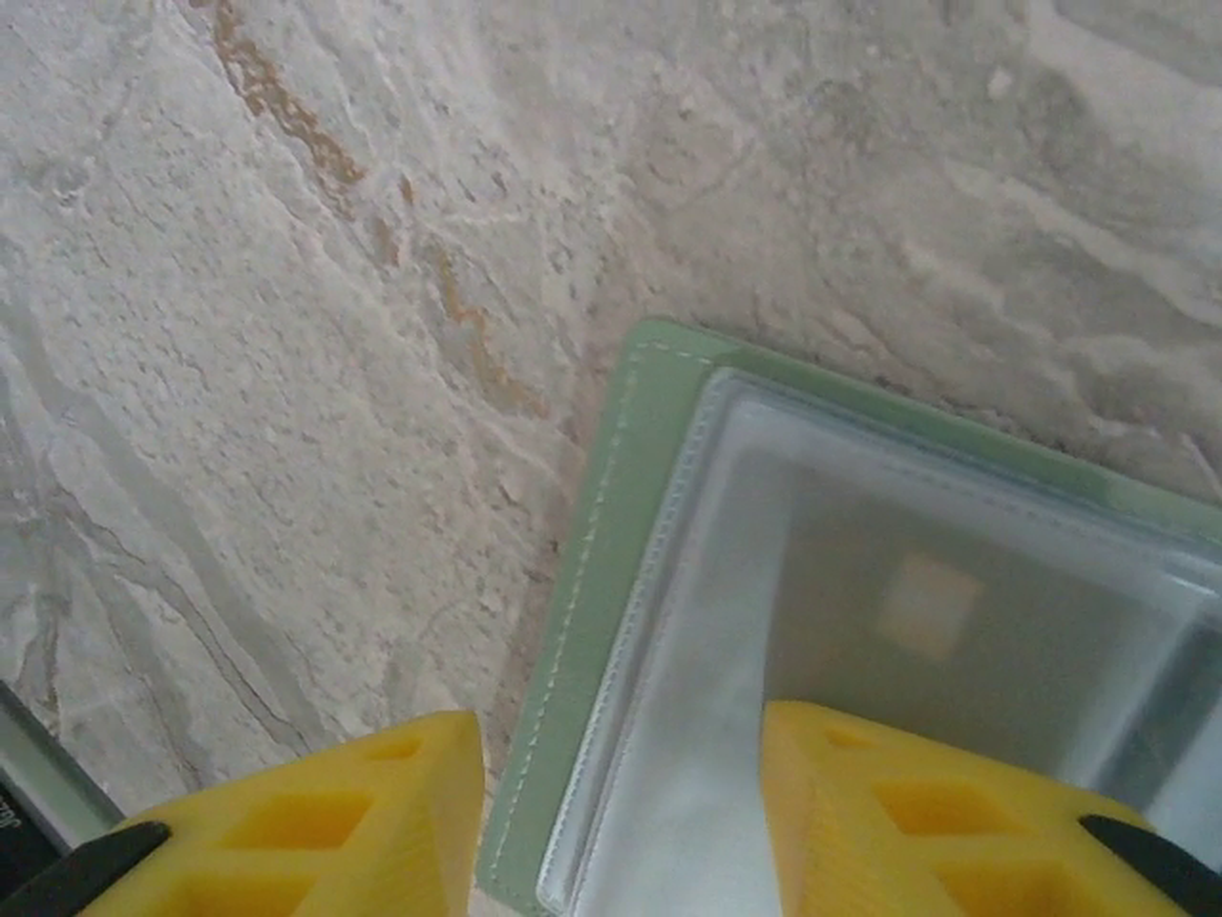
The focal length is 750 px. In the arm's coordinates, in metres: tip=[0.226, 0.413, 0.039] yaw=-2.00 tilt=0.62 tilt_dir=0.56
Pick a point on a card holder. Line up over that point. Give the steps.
Card holder: pixel (632, 574)
Spot straight below the gripper: (676, 696)
Offset right in the image ≈ -0.007 m
Offset up in the image ≈ 0.017 m
Image right, in the arm's axes = (cos(yaw), sin(yaw)) = (cos(-2.00), sin(-2.00)) = (-0.416, -0.909)
Image up, in the arm's axes = (-sin(yaw), cos(yaw)) = (0.909, -0.416)
Move = offset right × image right + offset up × image up = -0.007 × (-0.416, -0.909) + 0.017 × (0.909, -0.416) = (0.018, -0.001) m
Target = tip + move = (0.226, 0.413) + (0.018, -0.001) = (0.244, 0.412) m
Length of the move = √(0.018² + (-0.001)²) = 0.018 m
Lined up before the move (within 0.02 m)? 0.018 < 0.02, so yes
